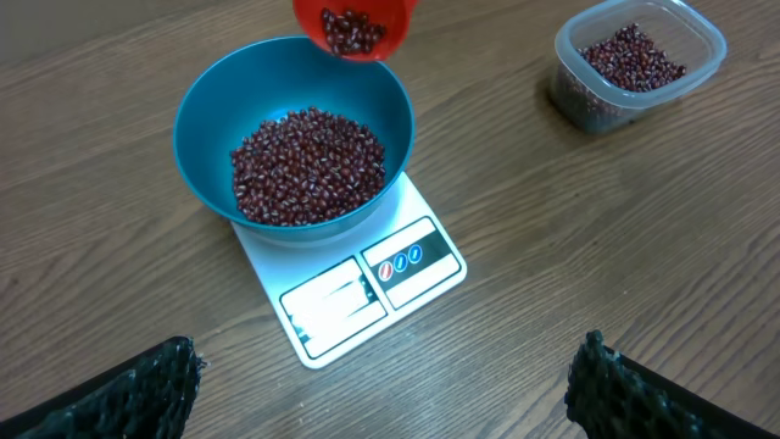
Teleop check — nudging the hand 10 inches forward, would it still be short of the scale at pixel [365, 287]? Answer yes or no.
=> no
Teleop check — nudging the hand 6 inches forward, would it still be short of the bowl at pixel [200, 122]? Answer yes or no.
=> yes
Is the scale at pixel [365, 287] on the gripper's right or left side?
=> left
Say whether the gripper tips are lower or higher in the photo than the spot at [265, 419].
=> higher
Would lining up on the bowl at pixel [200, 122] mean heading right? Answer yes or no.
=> no
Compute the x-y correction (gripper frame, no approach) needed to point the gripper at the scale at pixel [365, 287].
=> left 0.8 inches, down 4.5 inches
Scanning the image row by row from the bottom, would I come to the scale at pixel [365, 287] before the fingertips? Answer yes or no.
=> no
